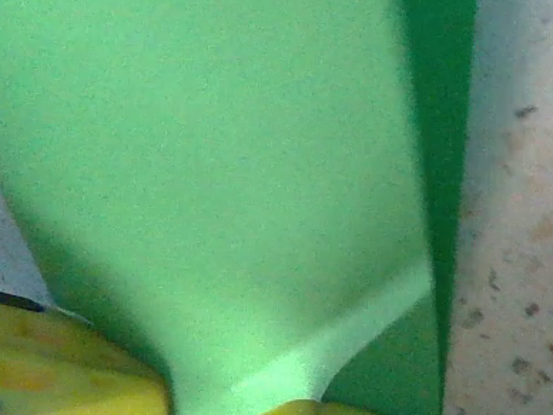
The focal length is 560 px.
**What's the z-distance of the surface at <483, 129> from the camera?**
around 6.2 centimeters

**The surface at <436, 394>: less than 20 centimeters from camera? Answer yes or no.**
yes

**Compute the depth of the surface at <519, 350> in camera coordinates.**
around 6.5 centimeters

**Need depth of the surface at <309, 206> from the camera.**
around 8.1 centimeters

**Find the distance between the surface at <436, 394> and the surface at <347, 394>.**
around 1.6 centimeters

